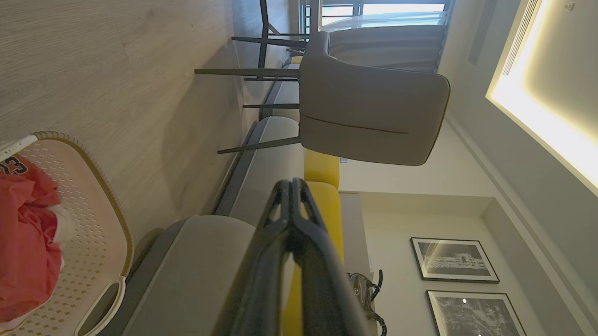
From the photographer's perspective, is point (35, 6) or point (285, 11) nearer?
point (35, 6)

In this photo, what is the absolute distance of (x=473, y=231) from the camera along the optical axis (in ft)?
8.169

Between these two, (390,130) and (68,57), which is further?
(390,130)

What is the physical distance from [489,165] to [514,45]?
120.2cm

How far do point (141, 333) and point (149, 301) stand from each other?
0.206 ft

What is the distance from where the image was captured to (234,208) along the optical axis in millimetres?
1143

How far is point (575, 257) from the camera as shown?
1831 millimetres

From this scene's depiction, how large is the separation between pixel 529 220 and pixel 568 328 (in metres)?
0.863

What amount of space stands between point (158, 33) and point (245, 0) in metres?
0.965

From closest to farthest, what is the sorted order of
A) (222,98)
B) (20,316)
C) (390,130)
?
1. (20,316)
2. (390,130)
3. (222,98)

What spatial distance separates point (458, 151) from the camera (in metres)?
3.007

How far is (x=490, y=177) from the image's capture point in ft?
8.652

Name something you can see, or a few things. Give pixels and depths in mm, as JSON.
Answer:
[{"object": "basket", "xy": [95, 246], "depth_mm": 465}, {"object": "grey chair", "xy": [372, 114], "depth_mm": 958}]

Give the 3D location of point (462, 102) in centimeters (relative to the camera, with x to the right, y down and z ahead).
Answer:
(212.0, -86.2, 329.3)

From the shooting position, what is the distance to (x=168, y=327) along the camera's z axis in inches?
20.65

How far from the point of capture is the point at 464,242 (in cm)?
239.8

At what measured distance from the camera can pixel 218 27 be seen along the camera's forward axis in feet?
3.719

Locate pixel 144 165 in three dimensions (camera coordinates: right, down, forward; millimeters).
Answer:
(-439, -9, 723)
